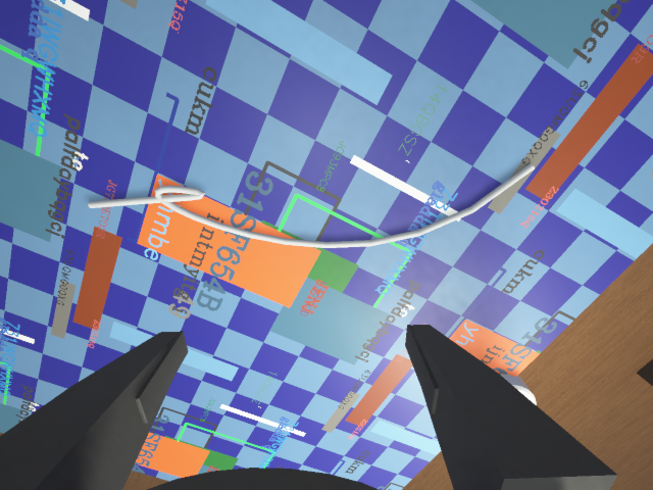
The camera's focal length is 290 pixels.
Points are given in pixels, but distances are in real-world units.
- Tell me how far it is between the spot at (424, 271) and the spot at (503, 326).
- around 0.129 m
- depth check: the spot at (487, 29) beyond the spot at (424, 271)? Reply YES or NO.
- NO
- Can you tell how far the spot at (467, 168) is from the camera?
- around 0.286 m
